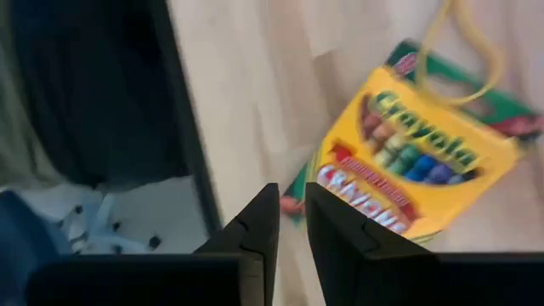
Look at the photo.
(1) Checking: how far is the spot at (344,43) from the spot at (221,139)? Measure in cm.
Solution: 12.0
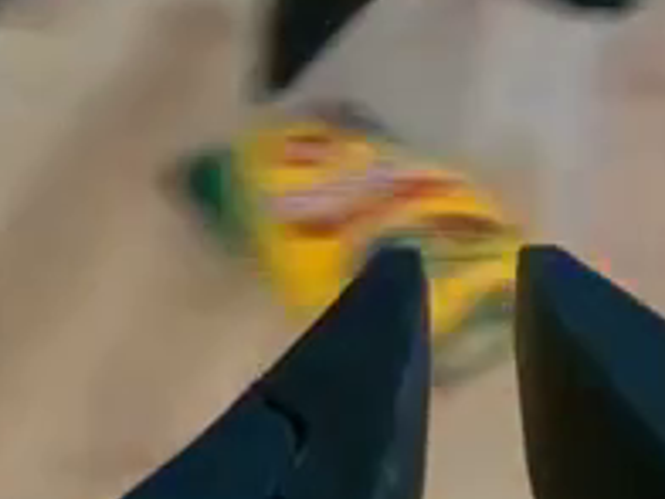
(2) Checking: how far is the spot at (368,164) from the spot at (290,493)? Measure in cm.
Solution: 29.8
